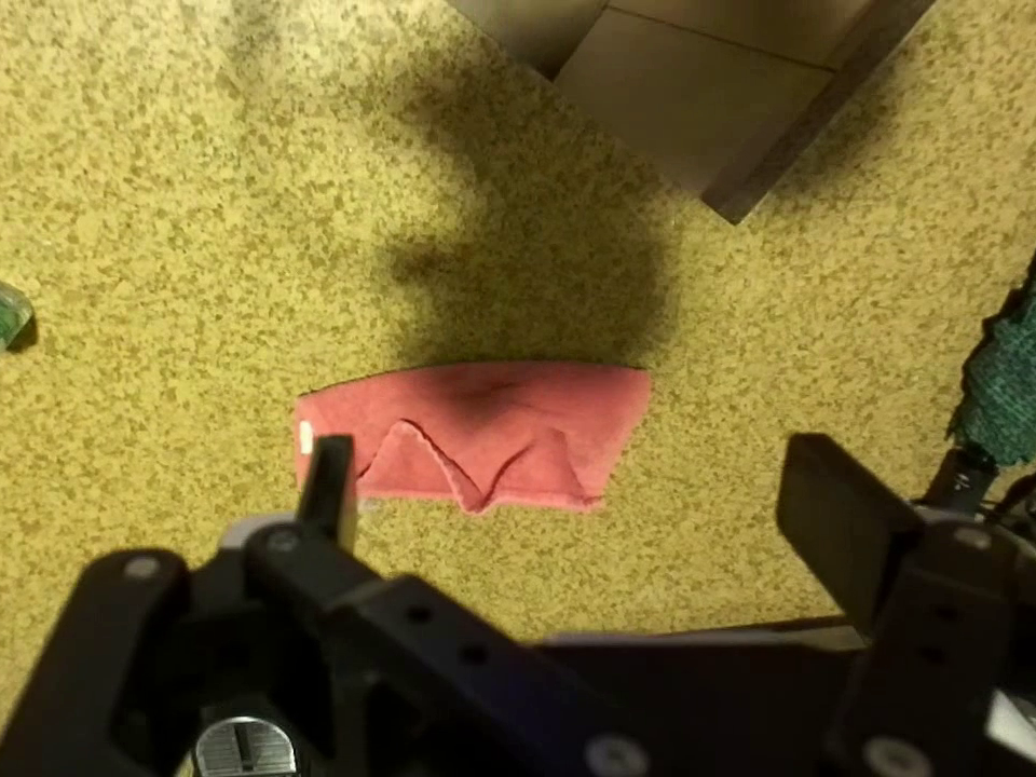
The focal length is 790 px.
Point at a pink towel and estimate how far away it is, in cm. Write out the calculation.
Position in the image: (507, 393)
Endpoints: (295, 441), (631, 434)
Size in the image = √((631 − 295)² + (441 − 434)²) = 336 px
Real size ≈ 26.3 cm
Depth = focal length × real size ÷ size in the image = 790 × 26.3 ÷ 336 = 61.8 cm
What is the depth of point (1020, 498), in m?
0.703
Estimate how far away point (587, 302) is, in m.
0.589
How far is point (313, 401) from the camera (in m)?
0.605
